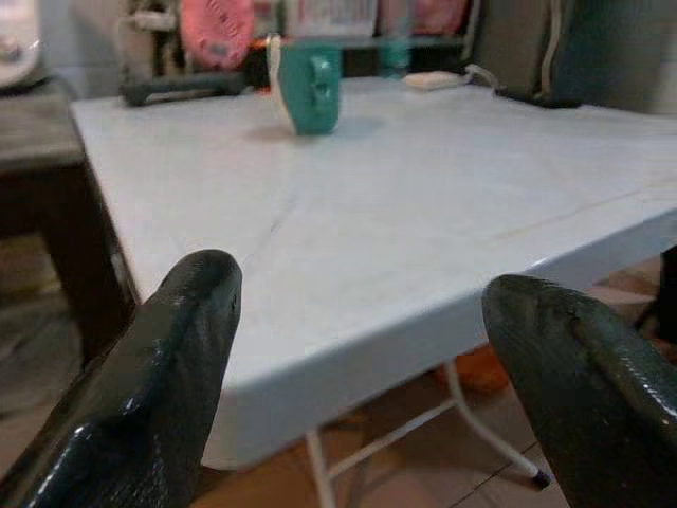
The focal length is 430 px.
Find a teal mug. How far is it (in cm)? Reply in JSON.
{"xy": [304, 68], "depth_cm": 42.9}
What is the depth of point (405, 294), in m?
0.211
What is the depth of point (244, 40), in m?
0.767
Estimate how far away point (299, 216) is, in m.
0.292
